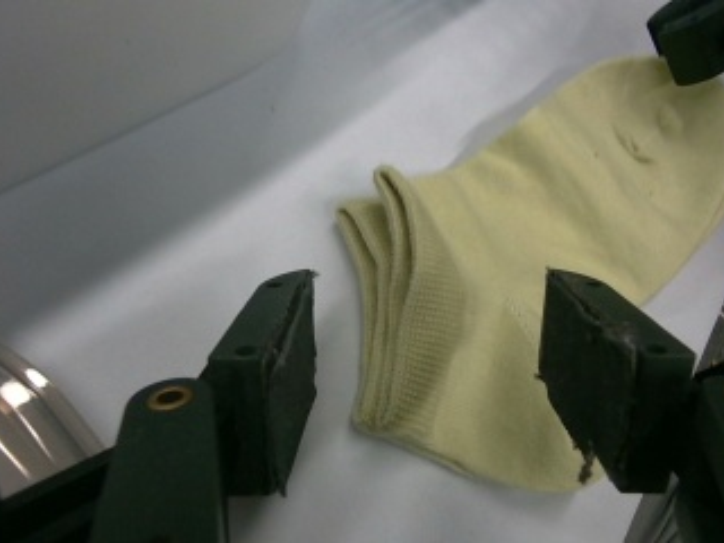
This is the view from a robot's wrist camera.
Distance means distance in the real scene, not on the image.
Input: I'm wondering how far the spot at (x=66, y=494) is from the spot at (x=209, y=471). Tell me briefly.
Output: Estimated: 0.8 in.
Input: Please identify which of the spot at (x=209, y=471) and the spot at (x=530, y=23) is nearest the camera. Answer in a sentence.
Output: Pretty sure it's the spot at (x=209, y=471).
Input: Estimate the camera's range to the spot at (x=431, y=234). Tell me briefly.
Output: Roughly 5.2 in from the viewpoint.
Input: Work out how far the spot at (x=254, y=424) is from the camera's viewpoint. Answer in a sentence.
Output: It's about 2.8 in away.
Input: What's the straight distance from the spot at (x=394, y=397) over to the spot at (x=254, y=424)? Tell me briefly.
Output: Best guess: 2.4 in.
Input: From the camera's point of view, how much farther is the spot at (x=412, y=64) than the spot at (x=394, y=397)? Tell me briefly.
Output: Close to 2.1 in.
